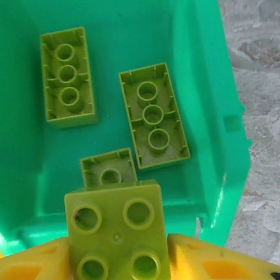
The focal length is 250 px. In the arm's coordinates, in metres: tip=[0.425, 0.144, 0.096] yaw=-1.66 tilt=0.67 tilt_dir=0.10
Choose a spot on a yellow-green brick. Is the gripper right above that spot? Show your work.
Yellow-green brick: pixel (115, 236)
Going straight down, the gripper lands at: (122, 247)
Gap right in the image ≈ 0.000 m
Gap up in the image ≈ 0.006 m
Image right, in the arm's axes = (cos(yaw), sin(yaw)) = (cos(-1.66), sin(-1.66)) = (-0.089, -0.996)
Image up, in the arm's axes = (-sin(yaw), cos(yaw)) = (0.996, -0.089)
Move = gap right × image right + gap up × image up = 0.000 × (-0.089, -0.996) + 0.006 × (0.996, -0.089) = (0.006, -0.001) m
Target = tip + move = (0.425, 0.144) + (0.006, -0.001) = (0.431, 0.143) m
Distance to move = √(0.006² + (-0.001)²) = 0.006 m
Lined up (within 0.02 m)? 0.006 < 0.02, so yes
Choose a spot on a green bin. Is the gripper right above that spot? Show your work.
Green bin: pixel (214, 127)
Going straight down, the gripper lands at: (122, 247)
Gap right in the image ≈ 0.038 m
Gap up in the image ≈ 0.046 m
Image right, in the arm's axes = (cos(yaw), sin(yaw)) = (cos(-1.66), sin(-1.66)) = (-0.089, -0.996)
Image up, in the arm's axes = (-sin(yaw), cos(yaw)) = (0.996, -0.089)
Move = gap right × image right + gap up × image up = 0.038 × (-0.089, -0.996) + 0.046 × (0.996, -0.089) = (0.042, -0.042) m
Target = tip + move = (0.425, 0.144) + (0.042, -0.042) = (0.467, 0.102) m
Distance to move = √(0.042² + (-0.042)²) = 0.059 m
Lined up (within 0.02 m)? 0.059 ≥ 0.02, so no
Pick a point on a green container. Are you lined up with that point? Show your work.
Green container: pixel (210, 95)
Going straight down, the gripper lands at: (122, 247)
Gap right in the image ≈ 0.037 m
Gap up in the image ≈ 0.059 m
Image right, in the arm's axes = (cos(yaw), sin(yaw)) = (cos(-1.66), sin(-1.66)) = (-0.089, -0.996)
Image up, in the arm's axes = (-sin(yaw), cos(yaw)) = (0.996, -0.089)
Move = gap right × image right + gap up × image up = 0.037 × (-0.089, -0.996) + 0.059 × (0.996, -0.089) = (0.055, -0.042) m
Target = tip + move = (0.425, 0.144) + (0.055, -0.042) = (0.480, 0.102) m
Distance to move = √(0.055² + (-0.042)²) = 0.069 m
Lined up (within 0.02 m)? 0.069 ≥ 0.02, so no
